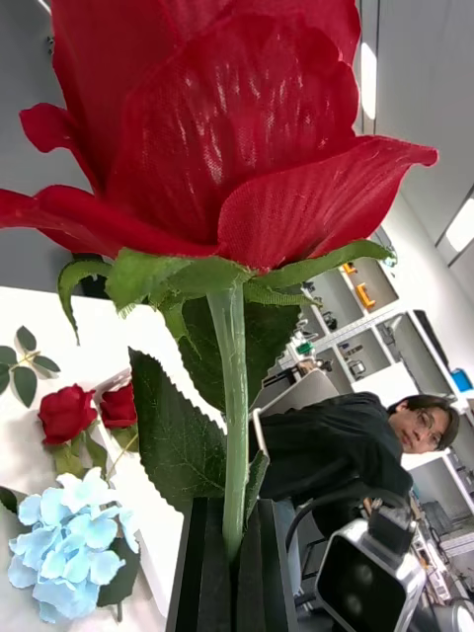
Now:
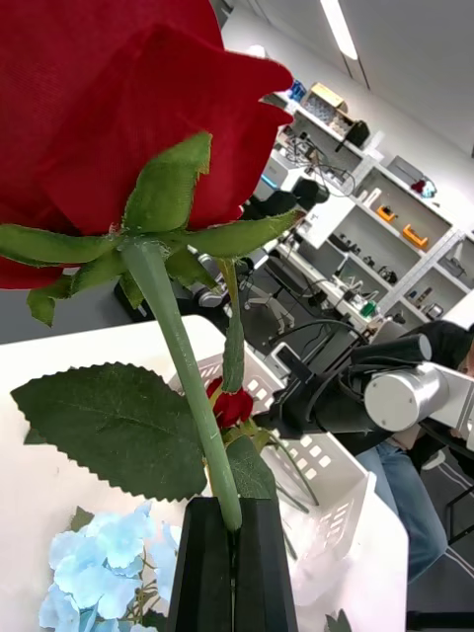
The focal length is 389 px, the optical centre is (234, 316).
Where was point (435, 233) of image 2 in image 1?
[383, 299]
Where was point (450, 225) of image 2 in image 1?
[397, 297]
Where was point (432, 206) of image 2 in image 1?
[388, 275]
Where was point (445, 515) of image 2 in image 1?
[304, 554]
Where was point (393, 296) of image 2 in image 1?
[328, 341]
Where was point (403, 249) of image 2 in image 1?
[351, 302]
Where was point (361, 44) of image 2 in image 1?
[382, 108]
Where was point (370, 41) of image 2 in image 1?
[390, 109]
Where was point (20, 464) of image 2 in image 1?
out of view
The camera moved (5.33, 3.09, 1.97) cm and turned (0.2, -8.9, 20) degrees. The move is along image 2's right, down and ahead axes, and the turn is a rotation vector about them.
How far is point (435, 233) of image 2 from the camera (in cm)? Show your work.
Match in image 1: (383, 299)
Lens distortion: small
With the camera's turn undone = (383, 299) rotated by (-0.2, 8.9, -20) degrees = (440, 235)
Shift in x = 440 - 435 = 5 px, too small to triangulate
Estimated depth ≈ 510.8 cm
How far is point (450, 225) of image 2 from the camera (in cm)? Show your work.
Match in image 1: (397, 297)
Lens distortion: small
With the camera's turn undone = (397, 297) rotated by (-0.2, 8.9, -20) degrees = (454, 227)
Shift in x = 454 - 450 = 4 px, too small to triangulate
Estimated depth ≈ 502.1 cm
